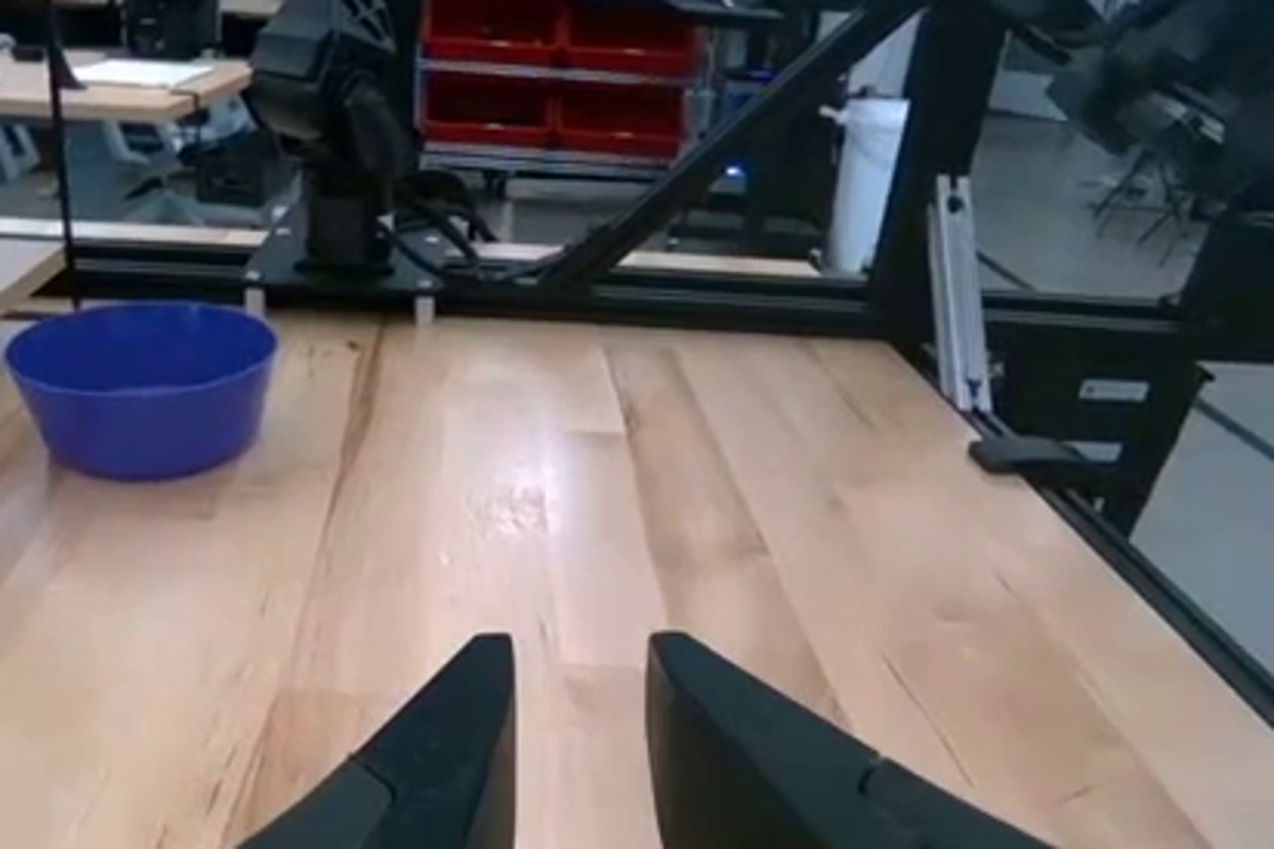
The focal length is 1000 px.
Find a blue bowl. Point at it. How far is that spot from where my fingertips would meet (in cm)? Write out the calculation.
Where the fingertips would meet: pixel (588, 691), depth ≈ 11.0 cm
Blue bowl: pixel (174, 421), depth ≈ 42.4 cm
Forward = object depth - fingertip depth = 42.4 - 11.0 = 31.4 cm
Right of the fingertips ≈ -14.6 cm
Down from the fingertips ≈ -5.9 cm
Straight-line distance = sqrt(forward^2 + right^2 + down^2) = sqrt(31.4^2 + (-14.6)^2 + (-5.9)^2) = 35.1 cm
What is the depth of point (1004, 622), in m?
0.39
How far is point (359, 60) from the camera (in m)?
0.56
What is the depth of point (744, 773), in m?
0.07
